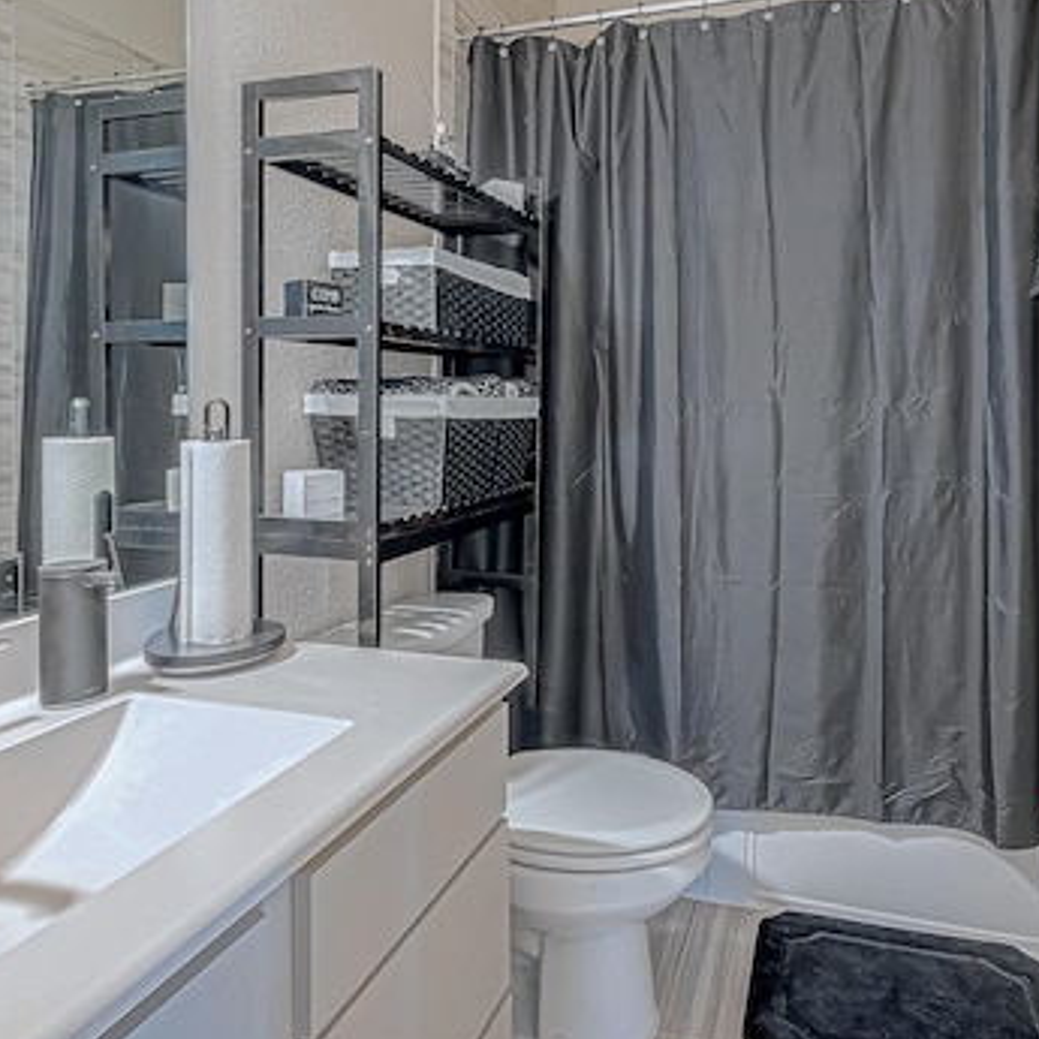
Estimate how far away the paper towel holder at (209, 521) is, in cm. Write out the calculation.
Opposite edges: (215, 400), (215, 674)
Real size ≈ 34.7 cm
Apparent size = 674 - 400 = 274 px
Focal length ≈ 820 px
Distance = focal length · real size / apparent size = 820 · 34.7 / 274 = 103.8 cm
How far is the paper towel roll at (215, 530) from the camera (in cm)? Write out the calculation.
Opposite edges: (215, 439), (215, 649)
Real size ≈ 26.8 cm
Apparent size = 649 - 439 = 210 px
Distance = focal length · real size / apparent size = 820 · 26.8 / 210 = 104.6 cm
